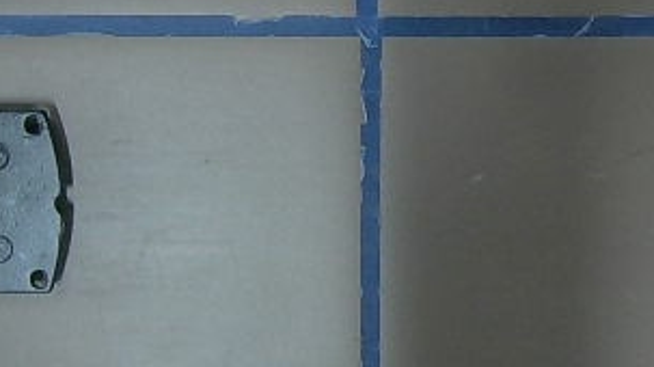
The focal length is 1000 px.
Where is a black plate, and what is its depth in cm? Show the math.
Position in the image: (22, 195)
Edge pixels: (22, 104), (22, 294)
Apparent span = 294 - 104 = 190 px
Physical span ≈ 9.2 cm
Distance from the camera = focal length * physical span / apparent span = 1000 * 9.2 / 190 = 48.4 cm
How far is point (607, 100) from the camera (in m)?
0.49
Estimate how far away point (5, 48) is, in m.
0.47
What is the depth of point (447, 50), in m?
0.48
